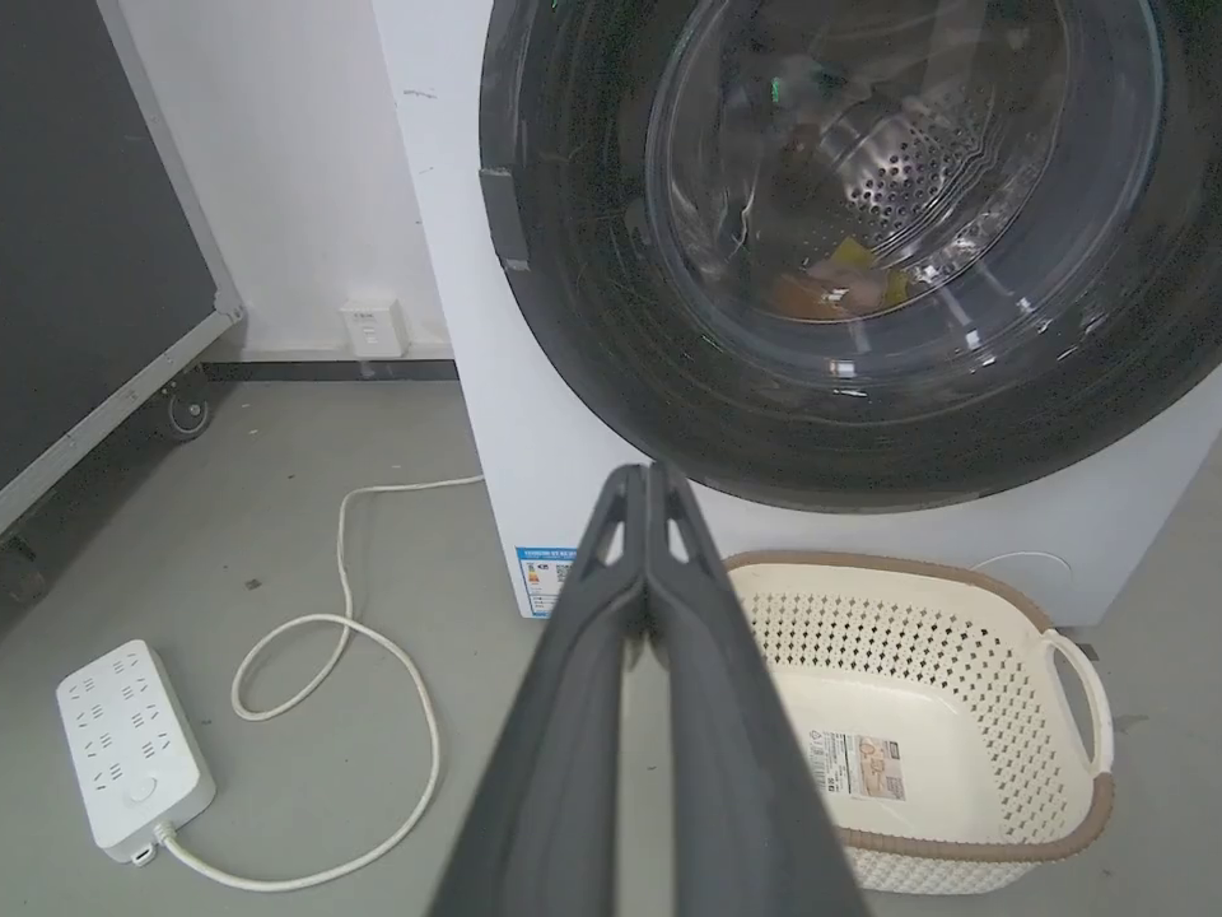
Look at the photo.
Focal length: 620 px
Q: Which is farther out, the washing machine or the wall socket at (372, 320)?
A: The wall socket
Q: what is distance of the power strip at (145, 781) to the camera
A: 55.8 centimetres
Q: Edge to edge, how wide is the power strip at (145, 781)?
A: 10.7 centimetres
